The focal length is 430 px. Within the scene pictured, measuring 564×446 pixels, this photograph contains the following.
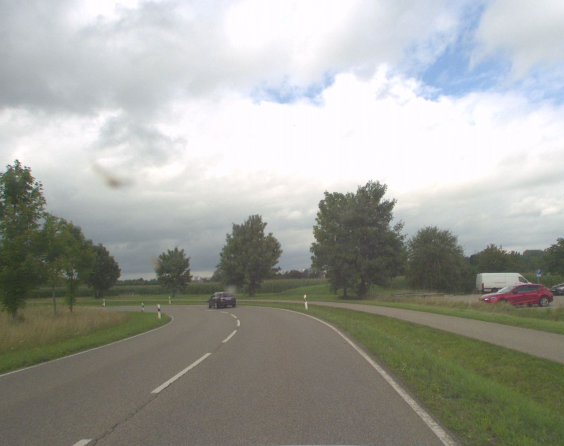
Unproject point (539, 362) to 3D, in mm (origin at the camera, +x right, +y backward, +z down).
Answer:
(5381, -8377, 2845)

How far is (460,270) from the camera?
55566 millimetres

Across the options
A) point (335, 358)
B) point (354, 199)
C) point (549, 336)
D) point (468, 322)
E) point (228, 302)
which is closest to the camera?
point (335, 358)

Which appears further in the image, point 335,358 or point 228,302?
point 228,302

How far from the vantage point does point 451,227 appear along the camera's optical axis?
51739mm

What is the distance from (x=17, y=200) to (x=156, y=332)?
9.56 metres

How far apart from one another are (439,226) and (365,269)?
62.7ft

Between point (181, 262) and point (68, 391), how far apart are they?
66.6m

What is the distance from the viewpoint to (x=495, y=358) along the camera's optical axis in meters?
9.31

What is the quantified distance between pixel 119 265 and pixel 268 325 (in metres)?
69.8

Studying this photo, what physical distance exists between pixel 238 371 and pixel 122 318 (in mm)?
21368

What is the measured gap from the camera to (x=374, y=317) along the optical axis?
68.1 ft

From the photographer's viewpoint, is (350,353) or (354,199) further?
(354,199)

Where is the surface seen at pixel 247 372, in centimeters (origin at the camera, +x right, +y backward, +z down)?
(-62, -750, 267)

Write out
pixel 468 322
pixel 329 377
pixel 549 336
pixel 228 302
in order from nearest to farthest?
1. pixel 329 377
2. pixel 549 336
3. pixel 468 322
4. pixel 228 302

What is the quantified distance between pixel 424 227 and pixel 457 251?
15.6 feet

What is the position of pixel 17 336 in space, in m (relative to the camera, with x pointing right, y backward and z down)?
(-8.59, -13.98, 3.67)

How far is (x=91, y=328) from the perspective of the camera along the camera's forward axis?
67.5ft

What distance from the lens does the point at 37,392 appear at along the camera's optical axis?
642 centimetres

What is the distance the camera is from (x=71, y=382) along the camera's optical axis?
7.12 metres

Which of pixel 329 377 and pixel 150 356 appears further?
pixel 150 356

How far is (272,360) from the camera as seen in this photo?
8.43 m

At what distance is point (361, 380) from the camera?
6450 millimetres
